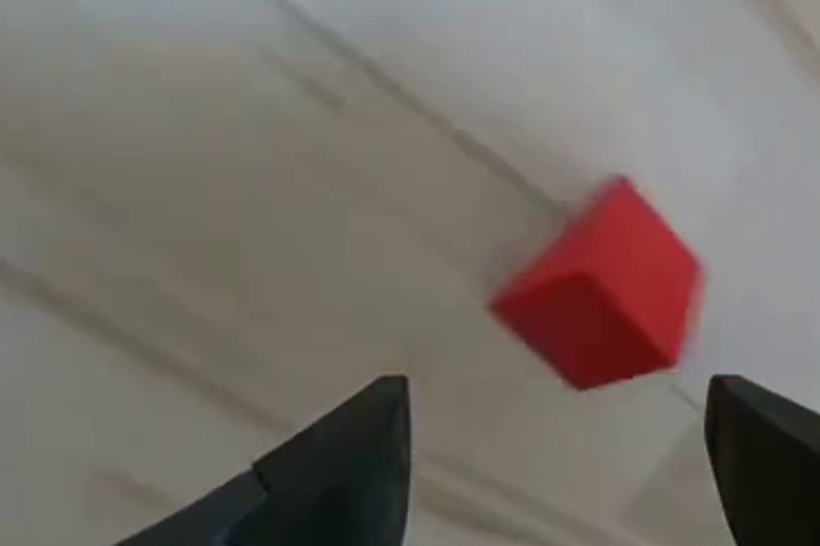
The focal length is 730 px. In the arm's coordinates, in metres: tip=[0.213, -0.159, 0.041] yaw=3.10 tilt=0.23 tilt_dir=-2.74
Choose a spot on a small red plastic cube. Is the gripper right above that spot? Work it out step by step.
Small red plastic cube: pixel (600, 284)
Where the gripper would land: (505, 315)
Error right in the picture ~ 0.016 m
Error up in the picture ~ 0.010 m
Picture right, in the arm's axes = (cos(yaw), sin(yaw)) = (cos(3.10), sin(3.10)) = (-0.999, 0.042)
Picture up, in the arm's axes = (-sin(yaw), cos(yaw)) = (-0.042, -0.999)
Move = error right * picture right + error up * picture up = 0.016 * (-0.999, 0.042) + 0.010 * (-0.042, -0.999) = (-0.016, -0.009) m
Target = tip + move = (0.213, -0.159) + (-0.016, -0.009) = (0.197, -0.168) m
Distance to move = sqrt((-0.016)**2 + (-0.009)**2) = 0.018 m
Lined up (within 0.02 m)? 0.018 < 0.02, so yes
